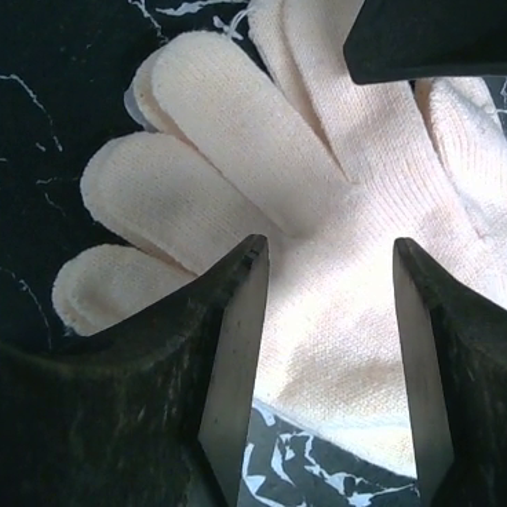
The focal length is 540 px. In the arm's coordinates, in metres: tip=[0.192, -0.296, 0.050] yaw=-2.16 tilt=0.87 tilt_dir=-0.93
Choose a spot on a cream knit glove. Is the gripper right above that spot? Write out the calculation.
Cream knit glove: at (335, 168)
Going straight down, the gripper lands at: (303, 235)
Gap right in the picture ≈ 0.011 m
Gap up in the picture ≈ 0.020 m
Picture right, in the arm's axes = (cos(yaw), sin(yaw)) = (cos(-2.16), sin(-2.16)) = (-0.556, -0.831)
Picture up, in the arm's axes = (-sin(yaw), cos(yaw)) = (0.831, -0.556)
Move = gap right × picture right + gap up × picture up = 0.011 × (-0.556, -0.831) + 0.020 × (0.831, -0.556) = (0.011, -0.020) m
Goal = tip + move = (0.192, -0.296) + (0.011, -0.020) = (0.203, -0.316) m
Length of the move = √(0.011² + (-0.020)²) = 0.023 m
Lined up (within 0.02 m)? 0.023 ≥ 0.02, so no
